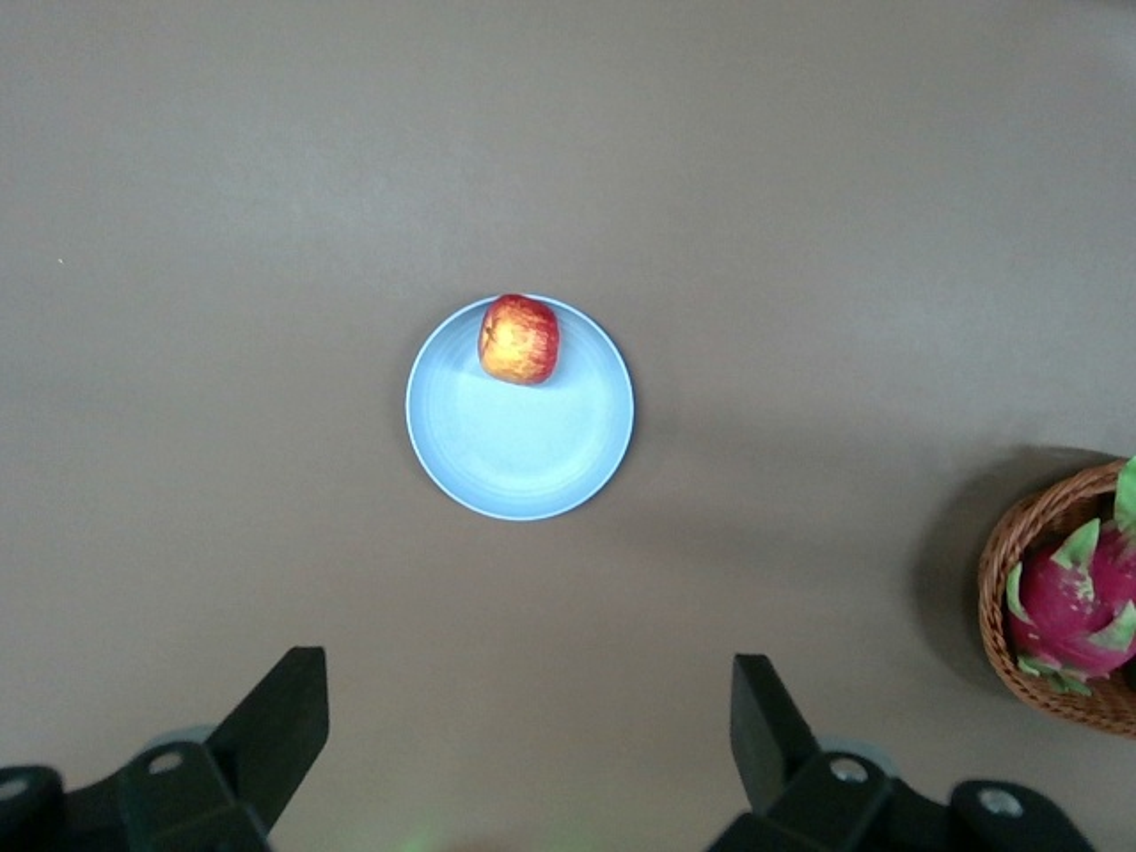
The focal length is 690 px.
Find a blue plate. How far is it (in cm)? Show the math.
Position in the image: (519, 451)
Opposite edges: (407, 408), (632, 408)
Apparent span = 632 − 407 = 225 px
True span ≈ 20.3 cm
Distance = focal length × true span / apparent span = 690 × 20.3 / 225 = 62.3 cm
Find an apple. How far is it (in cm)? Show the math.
Position in the image: (519, 341)
Opposite edges: (511, 382), (528, 297)
Apparent span = √((528 − 511)² + (382 − 297)²) = 87 px
True span ≈ 7.2 cm
Distance = focal length × true span / apparent span = 690 × 7.2 / 87 = 57.1 cm
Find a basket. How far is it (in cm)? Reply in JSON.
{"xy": [1048, 515], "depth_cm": 59.3}
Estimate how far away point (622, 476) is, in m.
0.65
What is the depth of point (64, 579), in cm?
66.4
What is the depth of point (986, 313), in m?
0.62
